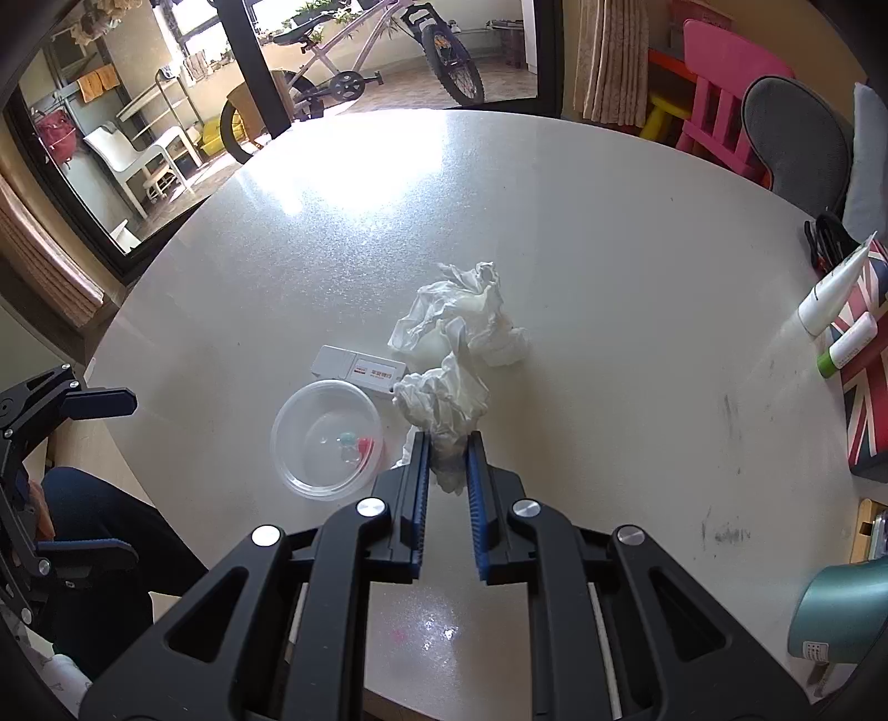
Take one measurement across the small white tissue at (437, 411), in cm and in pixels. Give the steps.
Real size: about 3.0 cm
Opposite edges: (409, 421), (488, 394)
Size in the image = sqrt((488 - 409)^2 + (421 - 394)^2) = 83 px
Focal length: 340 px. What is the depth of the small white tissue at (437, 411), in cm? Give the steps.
Distance = focal length * real size / size in the image = 340 * 3.0 / 83 = 12.3 cm
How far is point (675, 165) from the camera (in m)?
0.263
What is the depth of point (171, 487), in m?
0.175
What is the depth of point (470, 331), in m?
0.163
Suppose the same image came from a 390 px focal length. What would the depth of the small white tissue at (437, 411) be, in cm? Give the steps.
Distance = focal length * real size / size in the image = 390 * 3.0 / 83 = 14.1 cm
